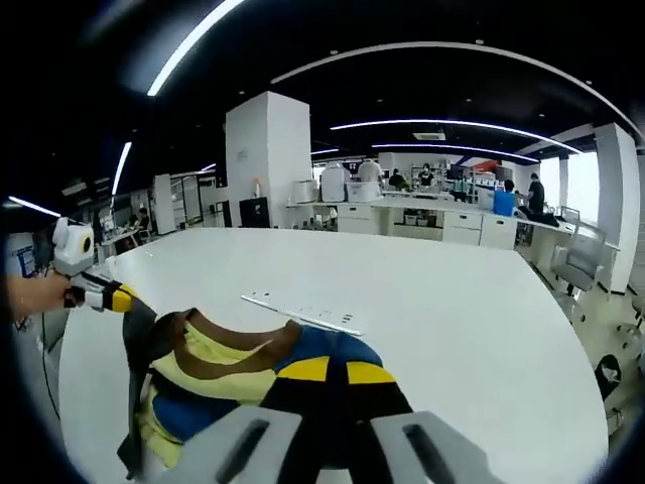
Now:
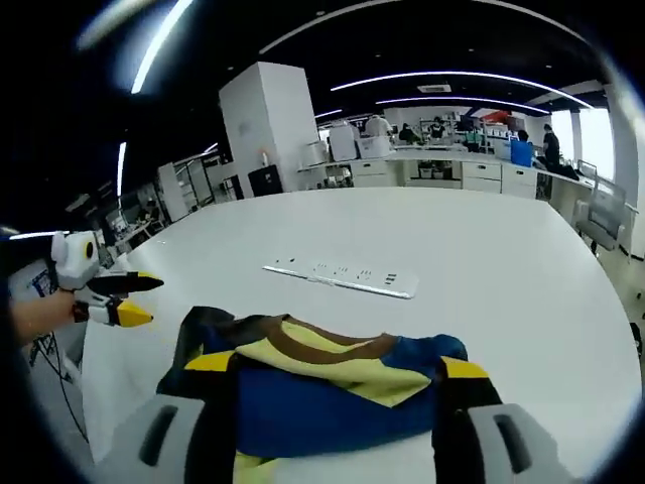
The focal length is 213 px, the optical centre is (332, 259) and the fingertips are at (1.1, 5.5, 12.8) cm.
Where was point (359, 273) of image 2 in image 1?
[321, 312]
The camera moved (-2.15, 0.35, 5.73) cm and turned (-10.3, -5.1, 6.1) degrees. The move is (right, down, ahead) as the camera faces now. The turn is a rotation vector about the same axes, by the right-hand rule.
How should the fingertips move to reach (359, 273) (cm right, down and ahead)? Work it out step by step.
Match in image 1: (321, 312)
Lens distortion: small
Without the rotation = (321, 312) rotated by (10.3, 5.1, -6.1) degrees = (344, 273)
Parallax in x = 344 - 359 = -15 px
Pixels from centre = 344 - 332 = 12 px
Depth = (focal length * move right - pixels from centre * move ahead) / parallax = (213 * (-2.15) - 12 * 5.73) / (-15) = (-457.95 - 68.76) / (-15) = -526.71 / (-15) = 35.1 cm
Right of the camera = (x - centre x) * depth / focal length = (359 - 332) * 35.1 / 213 = 4.4 cm
Down from the camera = (y - centre y) * depth / focal length = (273 - 259) * 35.1 / 213 = 2.3 cm
Offset = (right, down, depth) - fingertips = (4.4, 2.3, 35.1) - (1.1, 5.5, 12.8) = (3.3, -3.2, 22.3) cm
If I closed now, would that point be between the fingertips? no
